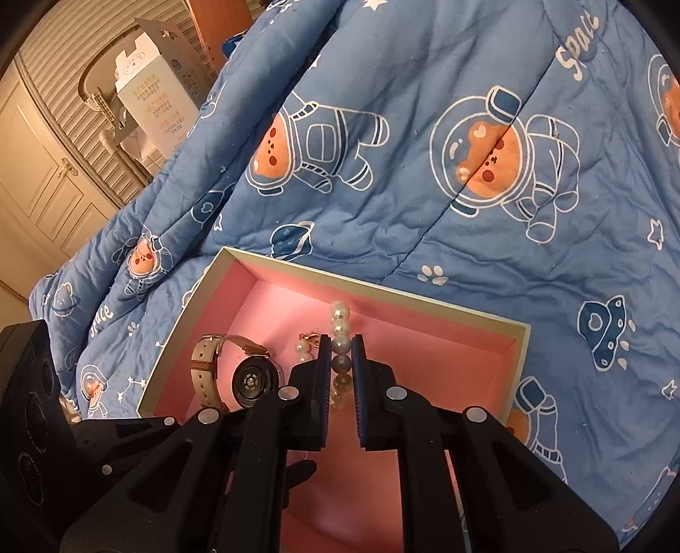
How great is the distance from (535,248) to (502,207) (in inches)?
1.41

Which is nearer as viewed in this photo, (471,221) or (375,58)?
(375,58)

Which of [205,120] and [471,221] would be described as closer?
[471,221]

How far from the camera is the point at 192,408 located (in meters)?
0.171

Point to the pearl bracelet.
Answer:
(341, 340)

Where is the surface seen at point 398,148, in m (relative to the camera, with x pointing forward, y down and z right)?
(0.144, -0.077, 0.036)

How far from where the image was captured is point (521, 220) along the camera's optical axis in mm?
133

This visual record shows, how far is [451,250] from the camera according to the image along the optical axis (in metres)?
0.162

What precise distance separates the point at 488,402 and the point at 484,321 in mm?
52

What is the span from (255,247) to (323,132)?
0.130 meters

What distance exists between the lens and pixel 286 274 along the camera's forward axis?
0.168m

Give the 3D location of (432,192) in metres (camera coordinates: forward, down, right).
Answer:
(0.153, -0.052, 0.058)

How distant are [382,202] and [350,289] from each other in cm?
7.0

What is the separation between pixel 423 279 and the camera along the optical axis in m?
0.170

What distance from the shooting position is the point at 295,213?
0.205 meters

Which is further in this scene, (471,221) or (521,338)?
(471,221)

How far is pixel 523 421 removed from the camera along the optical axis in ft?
0.329

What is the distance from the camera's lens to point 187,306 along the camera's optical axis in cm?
16.3
